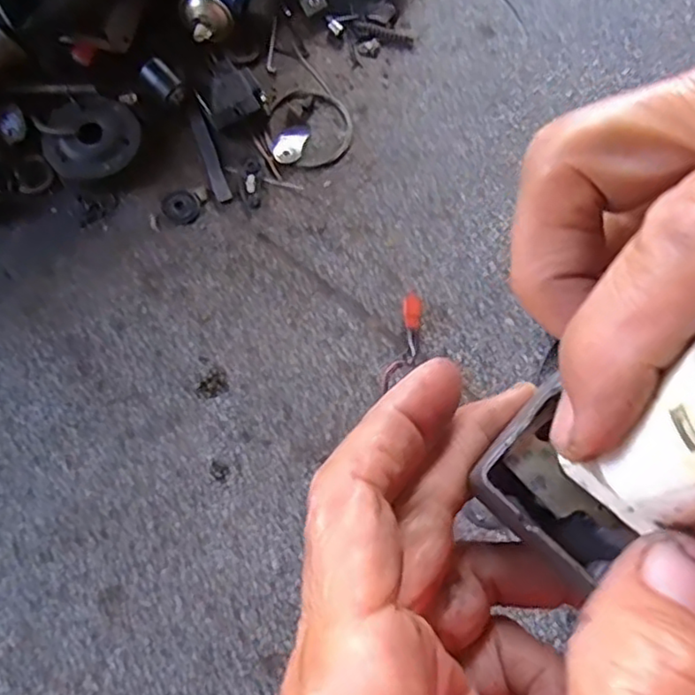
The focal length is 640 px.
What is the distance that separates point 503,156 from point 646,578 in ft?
2.315

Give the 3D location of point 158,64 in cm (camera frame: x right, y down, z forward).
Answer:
(-21.0, -31.4, 71.0)

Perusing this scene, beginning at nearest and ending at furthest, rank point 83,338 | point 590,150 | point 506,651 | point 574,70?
point 590,150 → point 506,651 → point 83,338 → point 574,70

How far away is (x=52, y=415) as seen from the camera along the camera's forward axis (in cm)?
63.0

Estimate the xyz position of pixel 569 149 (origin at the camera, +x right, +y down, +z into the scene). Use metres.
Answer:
(0.043, -0.038, 0.122)

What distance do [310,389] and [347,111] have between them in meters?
0.342

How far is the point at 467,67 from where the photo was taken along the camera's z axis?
78.9 centimetres

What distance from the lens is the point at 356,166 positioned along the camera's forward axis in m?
0.731

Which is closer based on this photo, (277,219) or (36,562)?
(36,562)

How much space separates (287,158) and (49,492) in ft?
1.415

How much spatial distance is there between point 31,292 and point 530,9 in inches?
27.62

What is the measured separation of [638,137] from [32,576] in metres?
0.628

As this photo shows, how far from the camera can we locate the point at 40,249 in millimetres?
682

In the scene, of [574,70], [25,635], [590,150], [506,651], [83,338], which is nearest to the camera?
[590,150]

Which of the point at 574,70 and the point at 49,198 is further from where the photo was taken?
the point at 574,70

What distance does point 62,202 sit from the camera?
2.295 ft

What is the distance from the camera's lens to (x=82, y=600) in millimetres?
576

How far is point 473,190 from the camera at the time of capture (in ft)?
2.405

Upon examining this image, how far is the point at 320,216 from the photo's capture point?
0.709m

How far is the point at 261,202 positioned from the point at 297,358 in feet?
0.614

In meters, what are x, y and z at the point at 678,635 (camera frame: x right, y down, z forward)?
(0.049, 0.043, 0.095)

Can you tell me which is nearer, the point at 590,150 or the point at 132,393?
the point at 590,150

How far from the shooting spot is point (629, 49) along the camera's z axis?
0.817m
